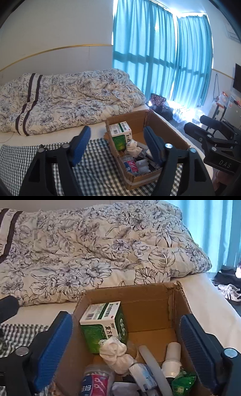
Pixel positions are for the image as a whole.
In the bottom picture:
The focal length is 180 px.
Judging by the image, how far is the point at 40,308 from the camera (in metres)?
0.646

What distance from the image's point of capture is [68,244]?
2.791 ft

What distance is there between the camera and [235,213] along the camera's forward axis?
1289mm

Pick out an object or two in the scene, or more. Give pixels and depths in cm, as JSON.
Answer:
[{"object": "white bed", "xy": [211, 302], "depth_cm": 55.4}]

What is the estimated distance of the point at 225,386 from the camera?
63 mm

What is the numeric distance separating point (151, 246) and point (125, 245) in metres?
0.109

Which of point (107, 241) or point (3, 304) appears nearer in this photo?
point (3, 304)

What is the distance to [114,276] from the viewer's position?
618mm

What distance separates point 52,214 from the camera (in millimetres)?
958

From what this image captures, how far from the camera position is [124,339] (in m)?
0.417

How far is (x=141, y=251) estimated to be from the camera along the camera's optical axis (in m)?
0.655

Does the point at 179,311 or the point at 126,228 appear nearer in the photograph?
the point at 179,311

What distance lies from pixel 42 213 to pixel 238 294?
65.79 inches

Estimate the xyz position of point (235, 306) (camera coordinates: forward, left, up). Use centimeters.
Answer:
(134.9, -96.3, -10.9)

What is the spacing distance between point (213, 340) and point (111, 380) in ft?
0.953

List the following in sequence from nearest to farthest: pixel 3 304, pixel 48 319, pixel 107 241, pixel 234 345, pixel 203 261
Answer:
pixel 3 304 → pixel 234 345 → pixel 48 319 → pixel 203 261 → pixel 107 241

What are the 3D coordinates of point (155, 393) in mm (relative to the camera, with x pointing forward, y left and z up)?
(306, -62, -180)

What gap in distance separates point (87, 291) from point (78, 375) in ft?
0.626
